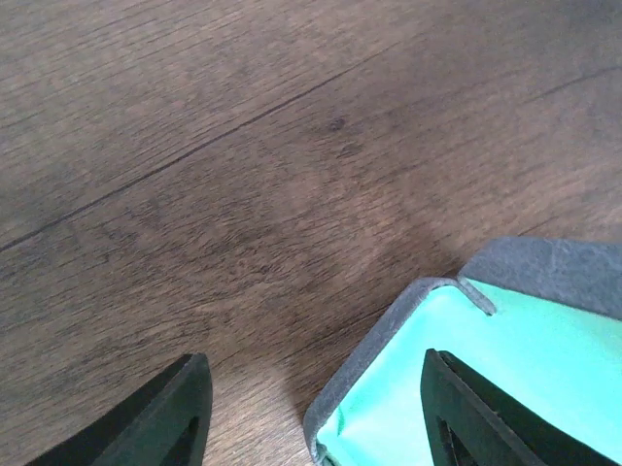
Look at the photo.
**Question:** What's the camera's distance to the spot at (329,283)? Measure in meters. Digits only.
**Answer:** 0.123

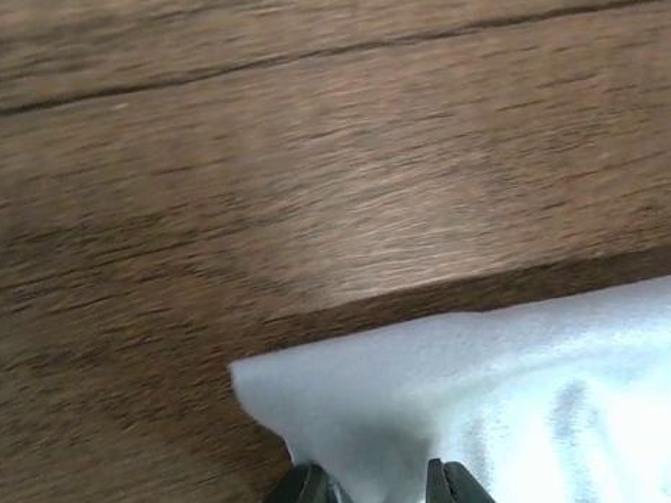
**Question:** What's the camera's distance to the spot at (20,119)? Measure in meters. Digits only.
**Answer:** 0.073

